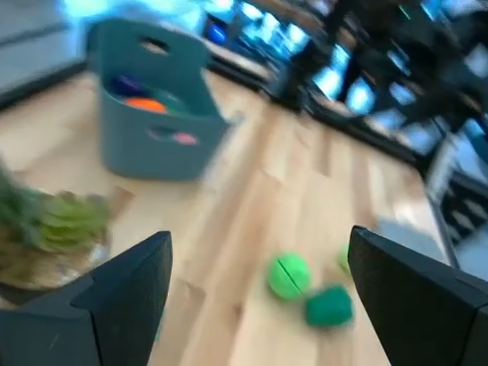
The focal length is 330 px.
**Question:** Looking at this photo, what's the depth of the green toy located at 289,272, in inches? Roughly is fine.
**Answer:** 14 in

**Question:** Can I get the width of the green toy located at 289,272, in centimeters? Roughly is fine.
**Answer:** 5 cm

